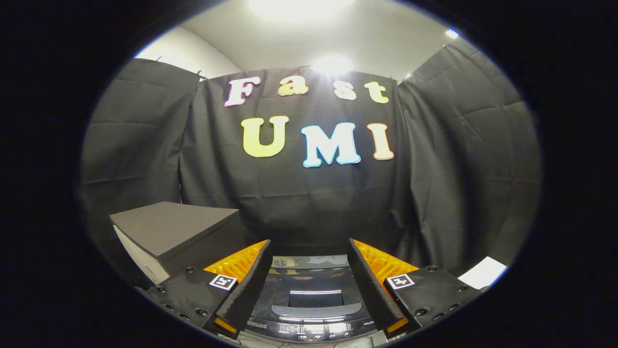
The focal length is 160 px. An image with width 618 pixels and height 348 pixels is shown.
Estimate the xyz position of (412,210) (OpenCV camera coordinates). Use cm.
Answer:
(65.4, 22.6, 88.8)

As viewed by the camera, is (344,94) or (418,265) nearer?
(418,265)

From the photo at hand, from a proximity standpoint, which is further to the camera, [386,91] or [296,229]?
[386,91]

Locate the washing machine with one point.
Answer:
(309, 309)

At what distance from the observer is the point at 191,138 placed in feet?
2.77

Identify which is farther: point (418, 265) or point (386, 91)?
point (386, 91)

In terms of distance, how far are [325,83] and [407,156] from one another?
888 mm

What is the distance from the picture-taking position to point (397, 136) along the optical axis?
40.81 inches

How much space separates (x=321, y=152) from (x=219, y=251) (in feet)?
2.76

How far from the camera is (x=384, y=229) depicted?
1019mm

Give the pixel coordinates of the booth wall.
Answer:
(458, 169)

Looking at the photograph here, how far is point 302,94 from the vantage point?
40.09 inches

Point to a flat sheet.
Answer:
[483,272]

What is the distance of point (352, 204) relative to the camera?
98.2 centimetres

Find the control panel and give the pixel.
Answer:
(314, 330)

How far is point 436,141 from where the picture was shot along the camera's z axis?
0.75 meters

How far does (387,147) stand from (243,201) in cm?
107.1

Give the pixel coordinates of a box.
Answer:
[169, 232]

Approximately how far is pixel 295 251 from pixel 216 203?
659 millimetres

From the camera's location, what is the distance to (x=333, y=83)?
40.57 inches

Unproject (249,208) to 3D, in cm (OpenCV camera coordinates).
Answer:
(-41.0, 20.2, 95.2)

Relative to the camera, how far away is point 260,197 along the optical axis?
3.155 feet
